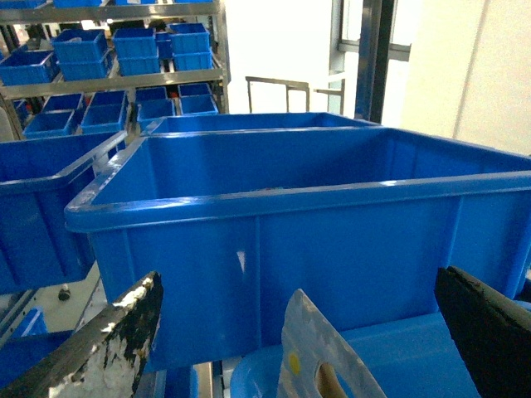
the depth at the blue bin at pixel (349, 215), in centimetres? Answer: 29.0 cm.
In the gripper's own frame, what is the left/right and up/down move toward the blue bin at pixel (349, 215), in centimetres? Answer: 5.7 cm right, then 8.5 cm down.
